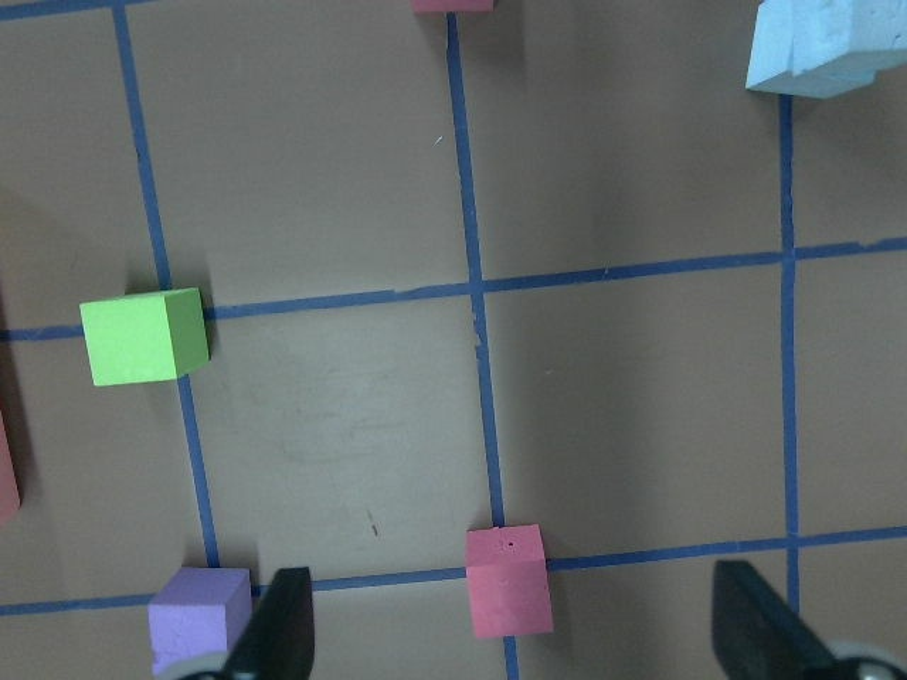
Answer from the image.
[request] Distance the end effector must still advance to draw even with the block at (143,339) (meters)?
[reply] In the pointing direction, the distance still to close between the jaws and the block at (143,339) is 0.299 meters.
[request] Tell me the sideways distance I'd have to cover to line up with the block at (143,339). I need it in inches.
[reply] The arm's lateral step to align the jaws with the block at (143,339) is 9.1 inches to the left.
